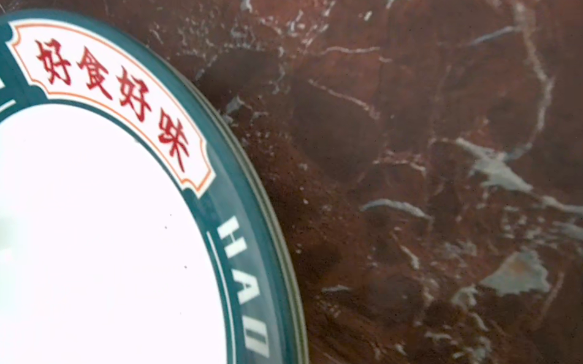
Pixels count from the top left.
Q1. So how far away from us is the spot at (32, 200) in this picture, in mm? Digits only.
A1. 147

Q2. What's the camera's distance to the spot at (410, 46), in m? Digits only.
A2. 0.118

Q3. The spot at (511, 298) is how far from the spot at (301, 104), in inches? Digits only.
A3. 2.9

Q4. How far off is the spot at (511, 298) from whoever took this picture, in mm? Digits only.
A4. 110

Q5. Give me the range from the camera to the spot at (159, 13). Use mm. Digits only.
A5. 145

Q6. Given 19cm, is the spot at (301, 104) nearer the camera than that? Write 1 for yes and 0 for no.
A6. 1

